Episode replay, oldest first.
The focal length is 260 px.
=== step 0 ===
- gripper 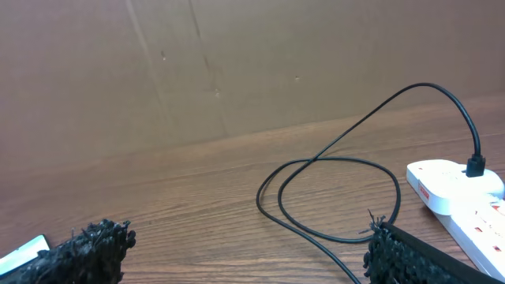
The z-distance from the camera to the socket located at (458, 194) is 10.1 inches.
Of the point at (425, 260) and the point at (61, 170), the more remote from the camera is the point at (61, 170).
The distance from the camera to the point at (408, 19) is 20.0 inches.
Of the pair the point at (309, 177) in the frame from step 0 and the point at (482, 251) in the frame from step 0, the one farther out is the point at (309, 177) in the frame from step 0.
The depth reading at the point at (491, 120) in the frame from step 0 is 17.6 inches.
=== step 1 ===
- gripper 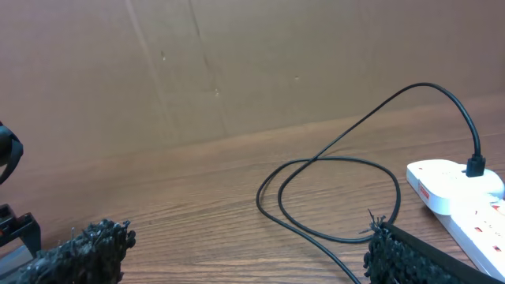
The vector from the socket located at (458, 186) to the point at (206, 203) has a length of 13.3 inches.
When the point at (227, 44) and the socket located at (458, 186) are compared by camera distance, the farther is the point at (227, 44).
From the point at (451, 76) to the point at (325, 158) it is 13.8 inches.
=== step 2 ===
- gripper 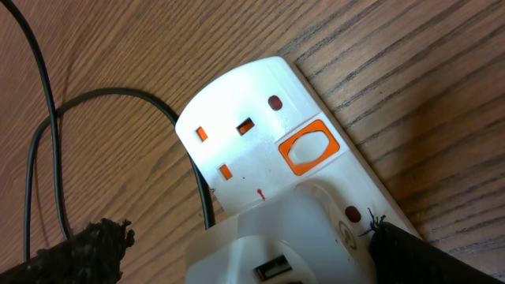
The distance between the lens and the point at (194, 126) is 5.0 inches.
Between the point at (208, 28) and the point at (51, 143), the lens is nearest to the point at (208, 28).
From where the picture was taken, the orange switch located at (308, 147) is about 4.1 inches away.
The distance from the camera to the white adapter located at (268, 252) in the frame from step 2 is 3.2 inches.
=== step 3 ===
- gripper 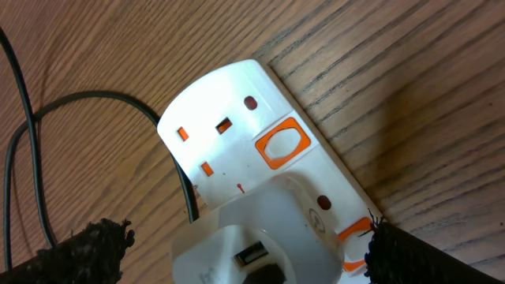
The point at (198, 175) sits 5.2 inches from the camera.
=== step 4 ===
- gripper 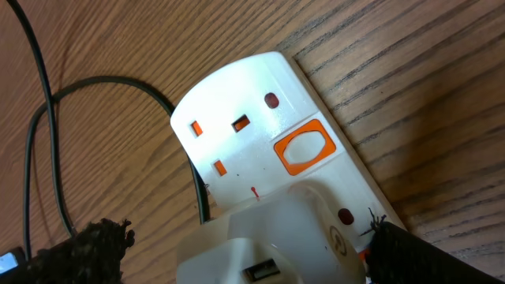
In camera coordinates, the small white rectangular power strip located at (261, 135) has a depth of 4.2 inches.
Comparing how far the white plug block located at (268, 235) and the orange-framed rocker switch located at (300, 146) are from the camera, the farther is the orange-framed rocker switch.
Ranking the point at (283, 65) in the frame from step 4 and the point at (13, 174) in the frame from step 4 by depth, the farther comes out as the point at (13, 174) in the frame from step 4.
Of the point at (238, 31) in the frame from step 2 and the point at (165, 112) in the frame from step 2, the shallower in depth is the point at (238, 31) in the frame from step 2.
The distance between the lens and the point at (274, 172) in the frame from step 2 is 4.3 inches.
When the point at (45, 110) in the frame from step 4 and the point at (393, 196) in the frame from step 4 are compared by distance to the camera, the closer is the point at (393, 196) in the frame from step 4.
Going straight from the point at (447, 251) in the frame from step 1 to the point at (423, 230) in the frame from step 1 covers 1.2 inches.
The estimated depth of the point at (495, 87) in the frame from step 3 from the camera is 4.0 inches.
